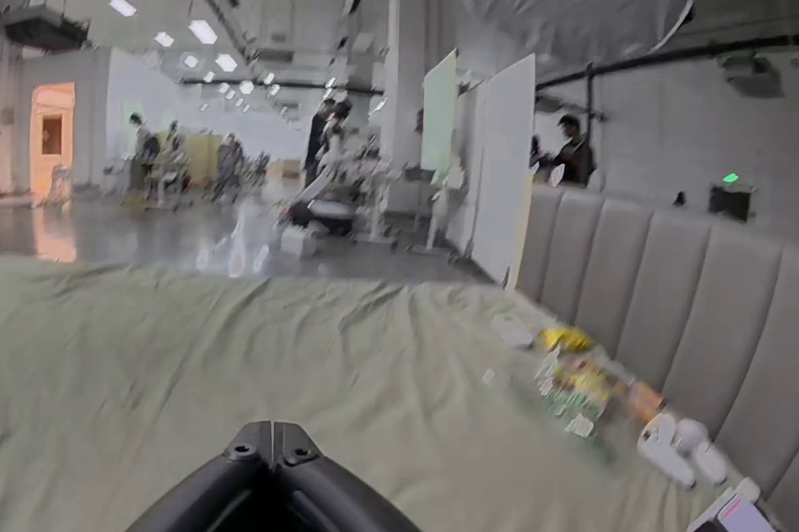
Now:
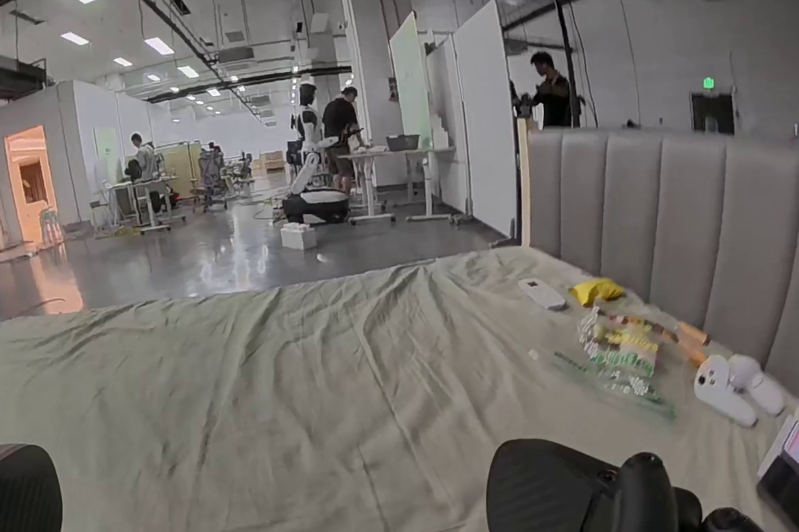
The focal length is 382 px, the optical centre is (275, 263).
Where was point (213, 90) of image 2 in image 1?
[245, 85]
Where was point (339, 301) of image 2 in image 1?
[322, 299]
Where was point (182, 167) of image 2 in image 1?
[200, 154]
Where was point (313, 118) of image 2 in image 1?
[338, 133]
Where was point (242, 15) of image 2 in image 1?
[289, 19]
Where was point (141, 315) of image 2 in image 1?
[134, 275]
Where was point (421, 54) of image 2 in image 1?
[453, 92]
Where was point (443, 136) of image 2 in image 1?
[458, 176]
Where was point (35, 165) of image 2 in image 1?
[57, 120]
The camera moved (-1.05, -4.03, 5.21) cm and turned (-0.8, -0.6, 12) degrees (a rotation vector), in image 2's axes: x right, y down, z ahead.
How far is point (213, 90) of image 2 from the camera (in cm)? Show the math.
Same point in image 1: (245, 85)
Lens distortion: too large to triangulate
Depth by eye ~ 706.7 cm
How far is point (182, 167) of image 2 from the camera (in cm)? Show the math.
Same point in image 1: (200, 154)
Lens distortion: small
Without the rotation = (200, 154) rotated by (0.8, 0.6, -12) degrees = (182, 166)
Disparity in y = 166 - 167 = -1 px, too small to triangulate
Depth by eye ~ 676.8 cm
